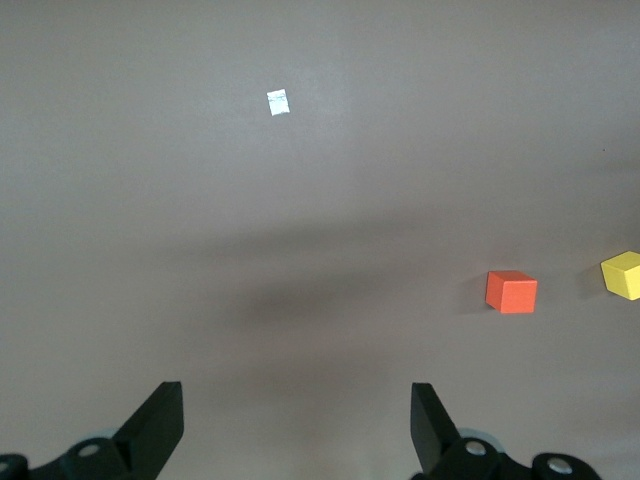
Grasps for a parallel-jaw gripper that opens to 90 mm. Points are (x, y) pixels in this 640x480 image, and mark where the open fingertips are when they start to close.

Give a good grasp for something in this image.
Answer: [[505, 317], [513, 261]]

